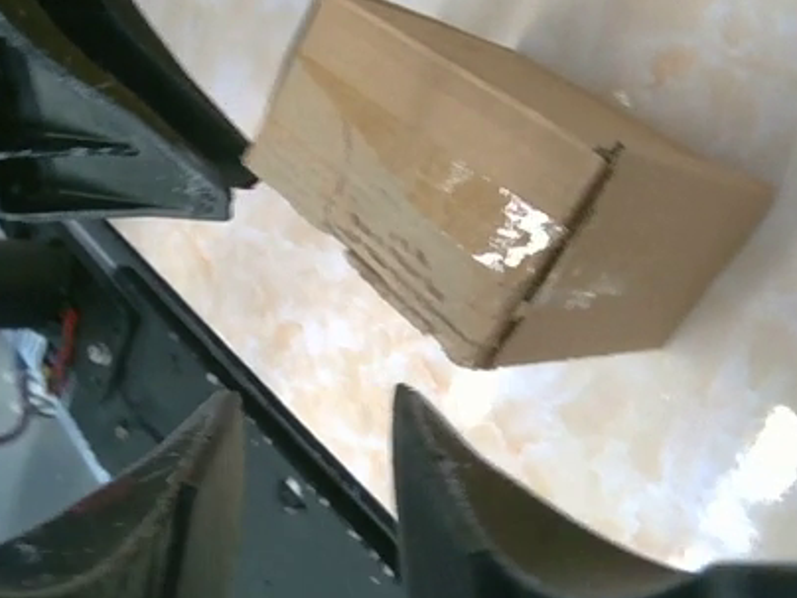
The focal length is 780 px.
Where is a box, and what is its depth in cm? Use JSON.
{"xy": [531, 224], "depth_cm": 17.7}
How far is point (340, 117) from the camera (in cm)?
21.8
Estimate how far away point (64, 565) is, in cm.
6.9
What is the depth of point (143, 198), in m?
0.26
